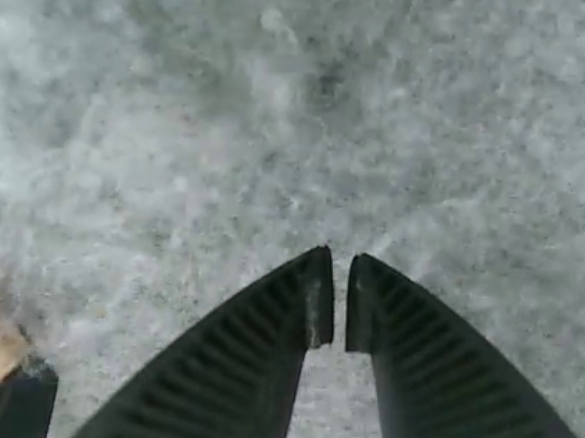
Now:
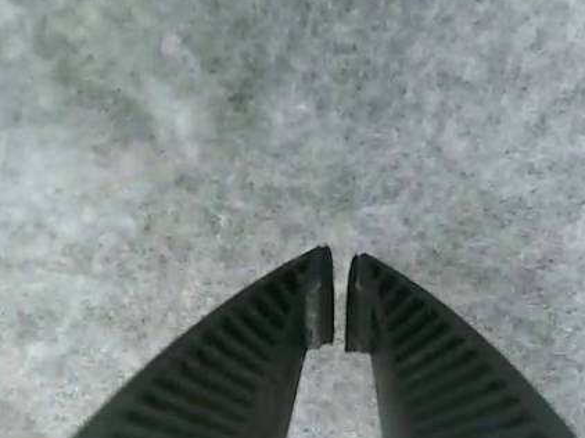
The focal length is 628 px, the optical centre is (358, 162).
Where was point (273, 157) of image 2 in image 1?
[355, 143]
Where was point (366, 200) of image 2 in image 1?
[443, 194]
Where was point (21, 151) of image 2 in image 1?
[98, 118]
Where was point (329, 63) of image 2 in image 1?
[425, 51]
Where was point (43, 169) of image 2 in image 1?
[118, 138]
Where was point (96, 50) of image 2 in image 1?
[192, 19]
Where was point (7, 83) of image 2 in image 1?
[94, 47]
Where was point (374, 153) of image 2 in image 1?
[458, 146]
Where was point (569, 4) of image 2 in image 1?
out of view
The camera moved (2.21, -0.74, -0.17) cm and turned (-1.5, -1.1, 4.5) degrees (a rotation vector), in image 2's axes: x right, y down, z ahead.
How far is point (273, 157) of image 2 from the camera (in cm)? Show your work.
Match in image 1: (355, 143)
Lens distortion: small
Corrected for the turn = (355, 143) rotated by (1.5, 1.1, -4.5) degrees = (365, 126)
Parallax in x = 365 - 273 = 92 px
Pixels from centre = 365 - 358 = 7 px
Depth = (focal length * move right - pixels from centre * move ahead) / parallax = (628 * 2.21 - 7 * (-0.17)) / 92 = (1387.88 - (-1.19)) / 92 = 1389.07 / 92 = 15.1 cm
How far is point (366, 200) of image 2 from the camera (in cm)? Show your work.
Match in image 1: (443, 194)
Lens distortion: small
Corrected for the turn = (443, 194) rotated by (1.5, 1.1, -4.5) degrees = (457, 170)
Parallax in x = 457 - 366 = 91 px
Pixels from centre = 457 - 358 = 99 px
Depth = (focal length * move right - pixels from centre * move ahead) / parallax = (628 * 2.21 - 99 * (-0.17)) / 91 = (1387.88 - (-16.83)) / 91 = 1404.71 / 91 = 15.4 cm
